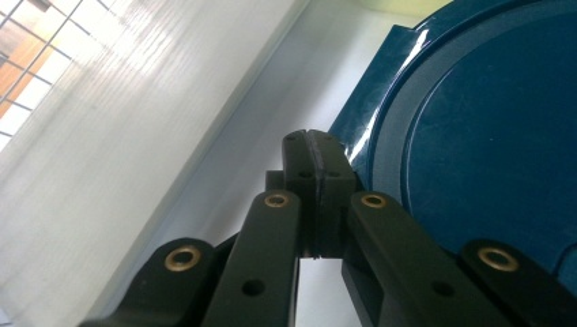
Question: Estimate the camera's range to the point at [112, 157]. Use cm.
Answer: Approx. 19.7 cm.

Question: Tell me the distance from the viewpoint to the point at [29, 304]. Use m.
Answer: Approx. 0.181 m.

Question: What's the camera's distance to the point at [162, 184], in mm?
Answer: Approx. 179 mm.

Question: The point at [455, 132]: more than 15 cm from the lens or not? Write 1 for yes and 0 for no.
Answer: 0

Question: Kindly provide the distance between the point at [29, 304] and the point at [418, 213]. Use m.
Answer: Approx. 0.230 m.

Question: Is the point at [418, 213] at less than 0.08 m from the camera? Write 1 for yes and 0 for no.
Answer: 0

